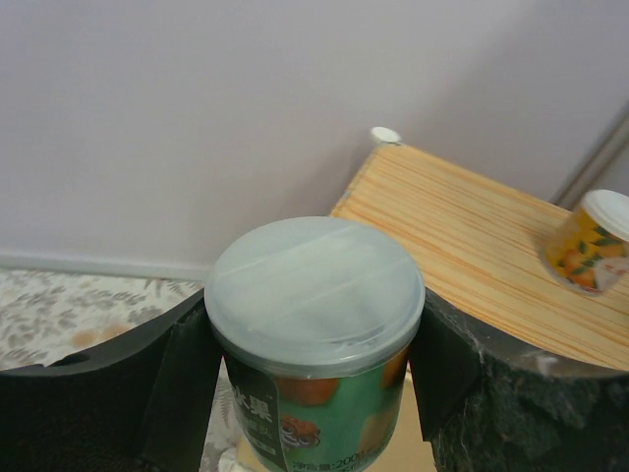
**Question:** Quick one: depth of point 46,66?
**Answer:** About 0.419 metres from the camera.

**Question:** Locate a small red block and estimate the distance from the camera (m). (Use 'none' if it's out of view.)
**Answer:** none

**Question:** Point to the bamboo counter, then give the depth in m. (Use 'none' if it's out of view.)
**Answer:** 462,226, 0.373 metres

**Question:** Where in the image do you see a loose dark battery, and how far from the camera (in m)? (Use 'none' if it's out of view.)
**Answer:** none

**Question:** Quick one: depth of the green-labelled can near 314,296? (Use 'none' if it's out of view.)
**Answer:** Estimated at 0.107 metres.

